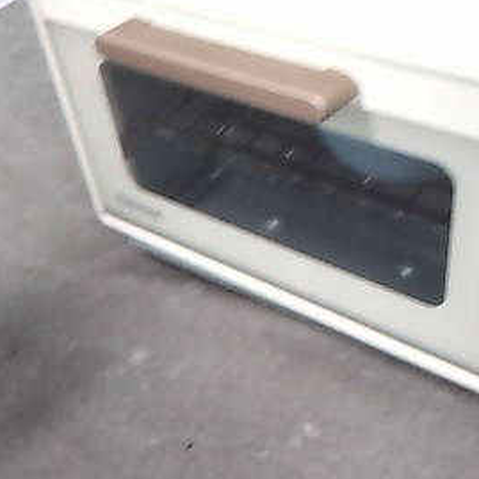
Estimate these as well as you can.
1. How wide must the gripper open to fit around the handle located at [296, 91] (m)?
Probably around 0.023 m.
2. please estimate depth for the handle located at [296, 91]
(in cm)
The handle located at [296, 91] sits about 33.4 cm away.
